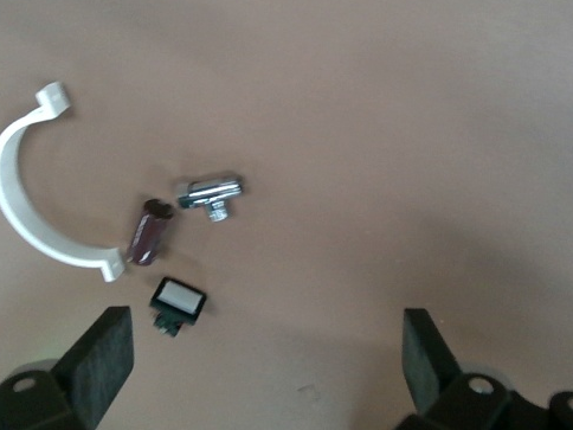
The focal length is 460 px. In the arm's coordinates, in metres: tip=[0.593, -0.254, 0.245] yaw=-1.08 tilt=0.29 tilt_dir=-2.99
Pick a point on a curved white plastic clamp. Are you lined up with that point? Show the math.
Curved white plastic clamp: pixel (23, 217)
Spot straight below the gripper: (312, 129)
Error right in the picture: about -0.288 m
Error up in the picture: about -0.091 m
Picture right, in the arm's axes = (cos(yaw), sin(yaw)) = (cos(-1.08), sin(-1.08)) = (0.471, -0.882)
Picture up, in the arm's axes = (-sin(yaw), cos(yaw)) = (0.882, 0.471)
Move = error right * picture right + error up * picture up = -0.288 * (0.471, -0.882) + (-0.091) * (0.882, 0.471) = (-0.216, 0.211) m
Goal = tip + move = (0.593, -0.254) + (-0.216, 0.211) = (0.377, -0.043) m
Length of the move = sqrt((-0.216)^2 + 0.211^2) = 0.302 m
Lined up (within 0.02 m)? 0.302 >= 0.02, so no
